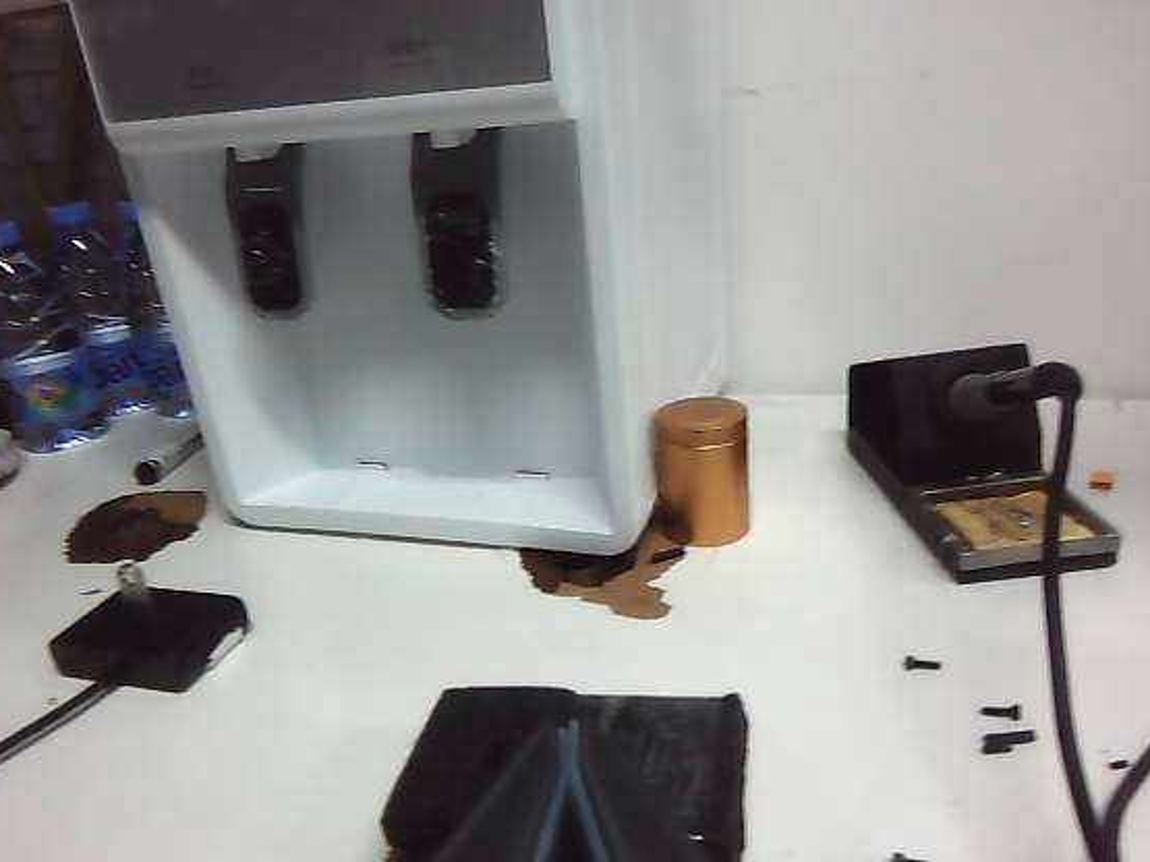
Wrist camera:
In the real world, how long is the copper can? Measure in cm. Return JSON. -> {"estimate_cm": 7.4}
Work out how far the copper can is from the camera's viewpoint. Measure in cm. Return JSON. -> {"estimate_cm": 46.1}
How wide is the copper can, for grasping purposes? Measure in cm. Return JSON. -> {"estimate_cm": 4.5}
